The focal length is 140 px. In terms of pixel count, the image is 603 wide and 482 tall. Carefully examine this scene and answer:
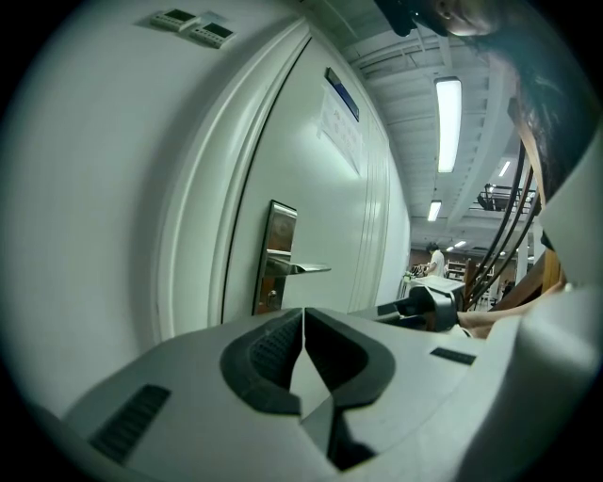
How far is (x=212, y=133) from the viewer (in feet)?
0.53

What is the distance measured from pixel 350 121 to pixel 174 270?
75.7 centimetres

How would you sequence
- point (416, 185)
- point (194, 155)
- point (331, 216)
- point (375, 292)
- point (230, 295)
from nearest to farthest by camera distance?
point (194, 155) < point (230, 295) < point (331, 216) < point (375, 292) < point (416, 185)

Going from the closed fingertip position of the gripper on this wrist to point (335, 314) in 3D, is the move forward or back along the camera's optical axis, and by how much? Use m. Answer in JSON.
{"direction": "back", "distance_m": 0.019}

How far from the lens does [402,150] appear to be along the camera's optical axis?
4.955 feet

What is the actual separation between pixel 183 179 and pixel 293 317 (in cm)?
20.8

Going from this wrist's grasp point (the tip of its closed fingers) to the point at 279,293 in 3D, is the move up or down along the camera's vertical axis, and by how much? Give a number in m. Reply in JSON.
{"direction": "down", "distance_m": 0.062}

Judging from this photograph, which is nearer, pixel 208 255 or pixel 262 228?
pixel 208 255

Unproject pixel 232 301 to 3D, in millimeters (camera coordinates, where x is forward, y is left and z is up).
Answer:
(232, 127, -112)

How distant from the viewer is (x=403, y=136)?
4.271 feet

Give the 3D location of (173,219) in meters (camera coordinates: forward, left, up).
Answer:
(0.145, 0.164, 0.026)

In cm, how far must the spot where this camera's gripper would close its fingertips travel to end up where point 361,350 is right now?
6.0

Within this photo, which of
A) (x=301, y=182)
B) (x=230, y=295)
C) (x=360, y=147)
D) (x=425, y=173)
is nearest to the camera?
(x=230, y=295)

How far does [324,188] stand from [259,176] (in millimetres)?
209

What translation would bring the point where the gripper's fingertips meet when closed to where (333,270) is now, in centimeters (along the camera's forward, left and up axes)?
(35.9, -9.7, -5.0)

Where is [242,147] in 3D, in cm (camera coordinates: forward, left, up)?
(21.7, 10.6, 16.7)

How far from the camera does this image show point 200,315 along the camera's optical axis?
0.604 ft

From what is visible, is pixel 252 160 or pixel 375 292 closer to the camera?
pixel 252 160

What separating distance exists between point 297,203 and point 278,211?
0.208 ft

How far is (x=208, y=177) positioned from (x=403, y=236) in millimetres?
2660

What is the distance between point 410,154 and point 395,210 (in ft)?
3.59

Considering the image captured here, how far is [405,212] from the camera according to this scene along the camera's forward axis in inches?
86.77

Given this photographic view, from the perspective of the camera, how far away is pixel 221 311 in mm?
219

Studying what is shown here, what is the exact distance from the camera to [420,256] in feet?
12.43

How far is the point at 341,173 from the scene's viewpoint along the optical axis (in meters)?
0.46

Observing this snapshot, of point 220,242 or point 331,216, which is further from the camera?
point 331,216

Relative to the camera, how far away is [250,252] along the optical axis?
0.830 ft
